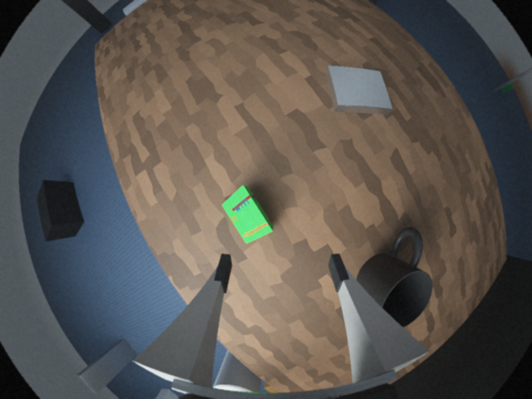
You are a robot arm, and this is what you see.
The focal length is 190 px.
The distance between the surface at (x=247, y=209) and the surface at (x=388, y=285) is 16.7 centimeters.
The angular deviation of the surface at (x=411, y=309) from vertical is 0°.
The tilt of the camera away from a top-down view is 5°.
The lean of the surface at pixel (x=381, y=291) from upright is 0°.
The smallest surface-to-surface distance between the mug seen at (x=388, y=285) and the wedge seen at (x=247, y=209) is 12.7 centimeters.
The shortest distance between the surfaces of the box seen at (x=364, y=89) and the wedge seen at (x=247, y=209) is 14.7 centimeters.
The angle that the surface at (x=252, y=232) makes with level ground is 40°.
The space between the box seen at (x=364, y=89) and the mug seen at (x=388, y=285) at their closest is 15.1 centimeters.
